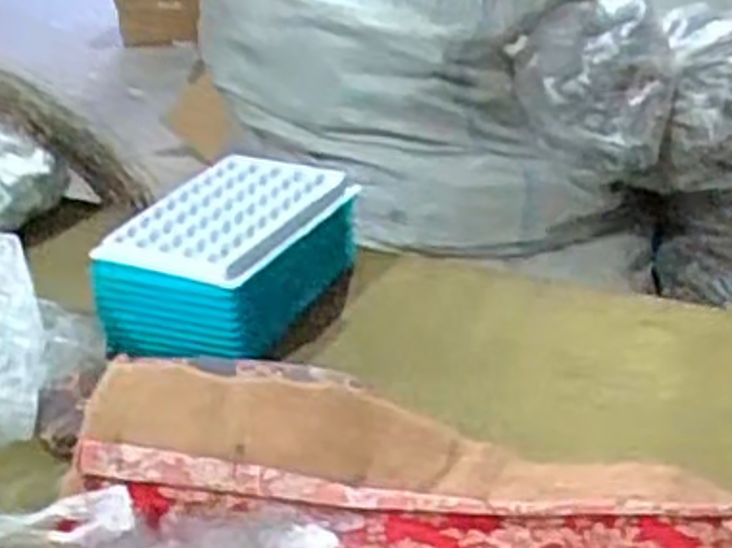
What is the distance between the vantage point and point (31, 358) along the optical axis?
0.533 m

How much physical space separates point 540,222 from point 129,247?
1.123 metres

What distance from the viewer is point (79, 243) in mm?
782

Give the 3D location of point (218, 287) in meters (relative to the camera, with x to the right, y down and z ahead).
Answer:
(-0.074, 0.007, 0.573)

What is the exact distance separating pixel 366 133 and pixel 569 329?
3.549 ft

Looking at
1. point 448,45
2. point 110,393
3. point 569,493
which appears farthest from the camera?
point 448,45

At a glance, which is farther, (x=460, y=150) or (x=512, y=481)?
(x=460, y=150)

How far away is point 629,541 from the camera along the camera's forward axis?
0.428 metres

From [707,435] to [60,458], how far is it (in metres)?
0.288

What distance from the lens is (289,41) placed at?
172.3cm

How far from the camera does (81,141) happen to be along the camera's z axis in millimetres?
801

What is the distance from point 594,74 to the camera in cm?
161.1

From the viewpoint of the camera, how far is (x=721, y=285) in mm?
1709

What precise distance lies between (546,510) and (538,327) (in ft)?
0.523

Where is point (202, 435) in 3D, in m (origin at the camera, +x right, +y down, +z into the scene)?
(-0.069, 0.068, 0.486)

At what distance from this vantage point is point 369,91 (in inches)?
63.45

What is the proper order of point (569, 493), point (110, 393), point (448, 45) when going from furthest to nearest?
point (448, 45) → point (110, 393) → point (569, 493)

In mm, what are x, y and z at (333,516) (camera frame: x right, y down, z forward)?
(-13, 96, 460)

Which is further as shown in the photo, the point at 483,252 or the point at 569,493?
the point at 483,252

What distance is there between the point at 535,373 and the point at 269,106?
129.1 cm

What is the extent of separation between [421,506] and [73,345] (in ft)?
0.742

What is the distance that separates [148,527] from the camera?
1.559 ft
